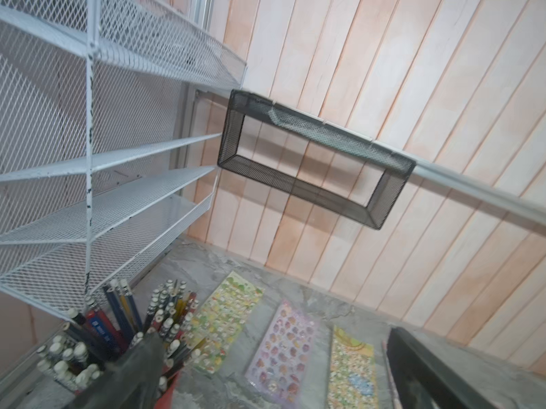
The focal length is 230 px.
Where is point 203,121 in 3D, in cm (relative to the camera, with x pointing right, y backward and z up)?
(-15.9, -53.5, 17.8)

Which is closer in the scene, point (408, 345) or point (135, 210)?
point (408, 345)

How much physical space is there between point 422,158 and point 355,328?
0.392 m

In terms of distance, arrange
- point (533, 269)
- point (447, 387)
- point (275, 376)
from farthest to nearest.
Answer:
point (533, 269)
point (275, 376)
point (447, 387)

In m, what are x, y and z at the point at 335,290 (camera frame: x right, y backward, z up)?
(0.179, -0.649, -0.231)

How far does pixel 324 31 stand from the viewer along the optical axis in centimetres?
44.6

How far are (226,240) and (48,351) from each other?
1.526 ft

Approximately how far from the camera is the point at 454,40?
16.60 inches

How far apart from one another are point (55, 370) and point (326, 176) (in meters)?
0.504

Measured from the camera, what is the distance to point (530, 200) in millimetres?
486

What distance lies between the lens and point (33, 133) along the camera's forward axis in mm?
248

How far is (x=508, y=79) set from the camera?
1.406 feet

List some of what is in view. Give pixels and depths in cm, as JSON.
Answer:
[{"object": "pencil cup", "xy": [120, 336], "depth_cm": 22.0}]

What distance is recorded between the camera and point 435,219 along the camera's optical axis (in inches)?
21.73

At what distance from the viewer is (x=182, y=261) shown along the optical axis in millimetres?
550

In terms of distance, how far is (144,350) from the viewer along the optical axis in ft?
0.267

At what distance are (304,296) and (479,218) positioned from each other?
0.454 m

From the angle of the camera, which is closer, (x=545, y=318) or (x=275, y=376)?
(x=275, y=376)
